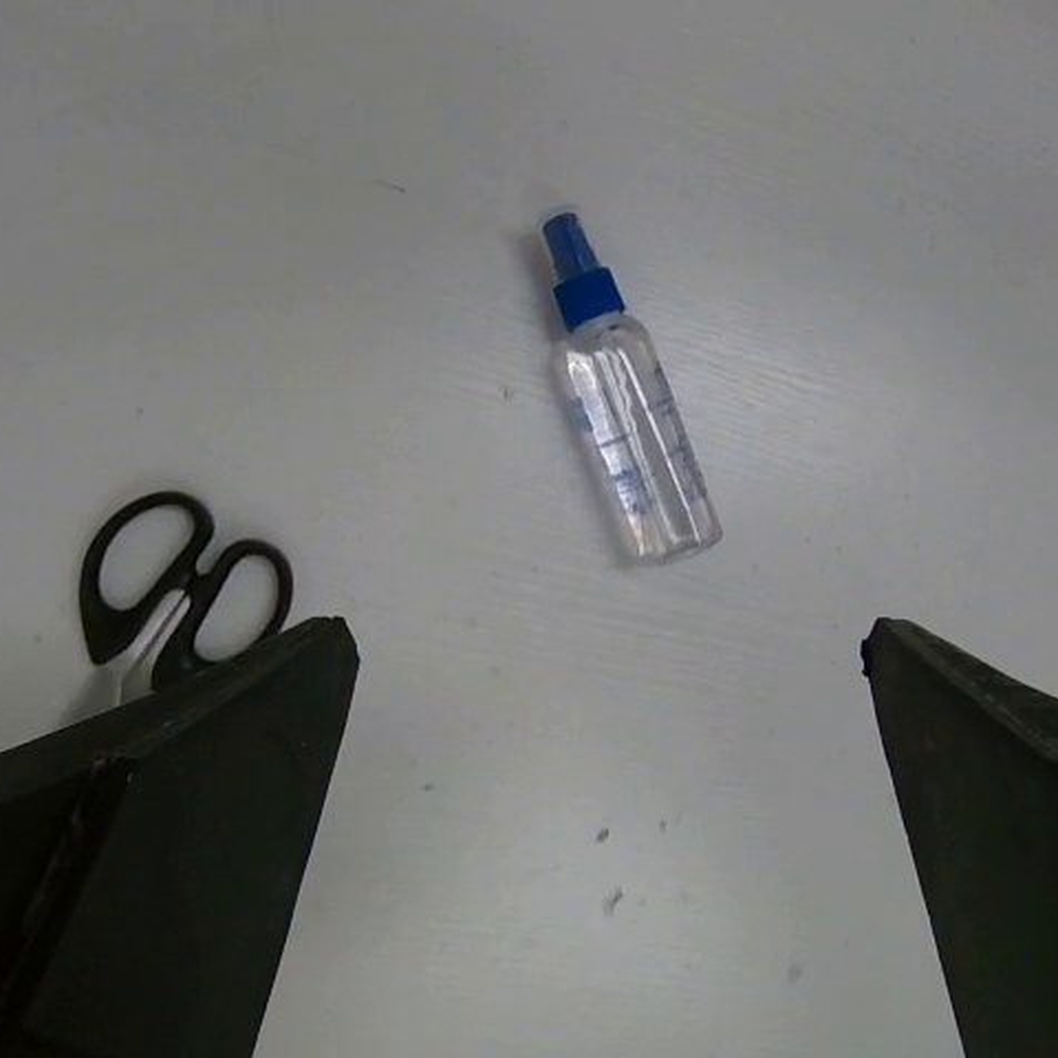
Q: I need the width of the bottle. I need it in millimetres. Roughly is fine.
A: My estimate is 37mm.
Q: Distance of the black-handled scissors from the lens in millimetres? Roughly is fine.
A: About 281mm from the camera.
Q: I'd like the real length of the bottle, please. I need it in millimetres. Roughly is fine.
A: Around 132mm, longest side.
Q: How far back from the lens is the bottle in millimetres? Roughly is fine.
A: Roughly 325mm.
